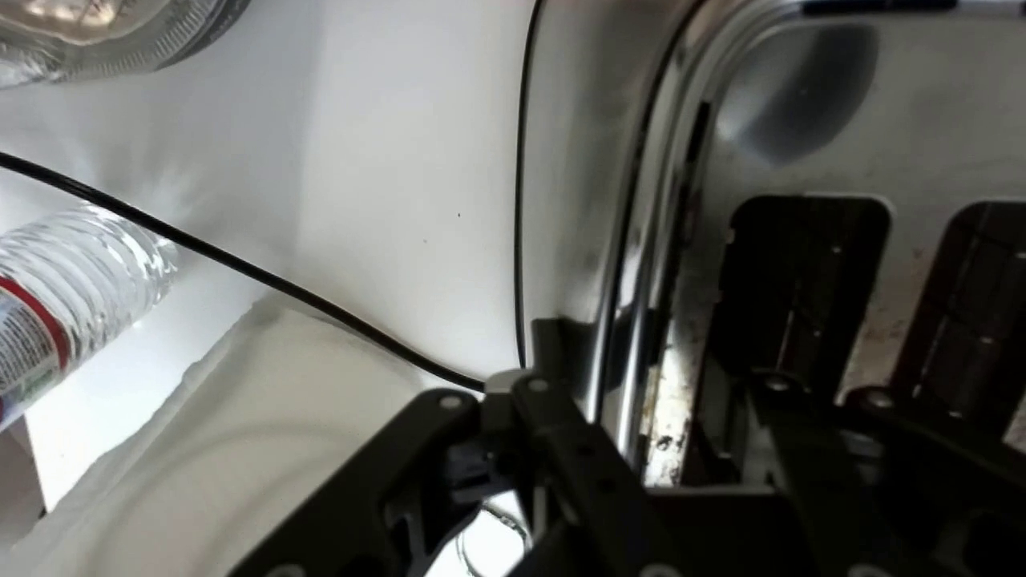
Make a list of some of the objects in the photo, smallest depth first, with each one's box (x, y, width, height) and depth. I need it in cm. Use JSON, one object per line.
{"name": "clear plastic bottle", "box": [0, 205, 178, 225], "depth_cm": 25.4}
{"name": "white paper towel", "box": [0, 302, 420, 275], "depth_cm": 28.6}

